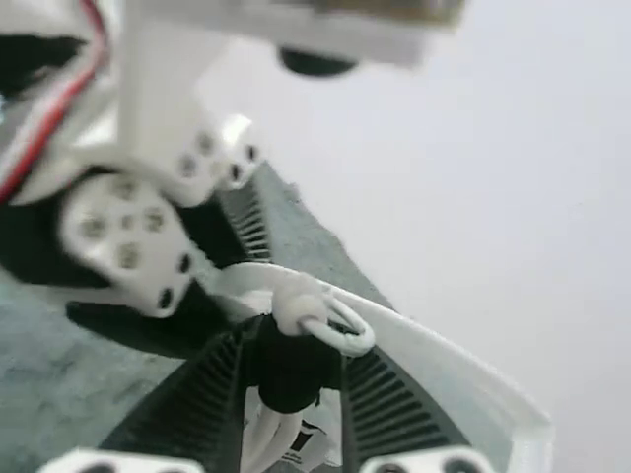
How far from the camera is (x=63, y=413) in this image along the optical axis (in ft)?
0.817

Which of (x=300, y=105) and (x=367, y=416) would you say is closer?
(x=367, y=416)

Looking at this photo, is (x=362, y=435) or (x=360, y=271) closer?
(x=362, y=435)

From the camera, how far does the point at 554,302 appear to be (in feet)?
1.438

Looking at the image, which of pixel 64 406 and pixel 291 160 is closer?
pixel 64 406

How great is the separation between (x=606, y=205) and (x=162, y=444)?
17.91 inches

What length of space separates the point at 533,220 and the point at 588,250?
2.22 inches

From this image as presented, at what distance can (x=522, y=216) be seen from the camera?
1.506ft

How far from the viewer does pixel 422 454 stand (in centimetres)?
7.7

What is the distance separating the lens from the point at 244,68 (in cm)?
68.2

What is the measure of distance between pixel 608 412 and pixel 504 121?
0.302 m

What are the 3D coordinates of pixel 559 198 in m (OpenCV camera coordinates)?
(0.233, -0.038, 0.442)

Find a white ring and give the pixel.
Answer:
(333, 333)

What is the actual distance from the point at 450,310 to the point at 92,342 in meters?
0.352

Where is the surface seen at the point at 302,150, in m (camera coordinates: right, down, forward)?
(-0.032, -0.121, 0.615)

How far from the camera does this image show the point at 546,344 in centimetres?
44.0

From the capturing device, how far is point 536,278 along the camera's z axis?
448 mm

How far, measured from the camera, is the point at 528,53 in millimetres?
463
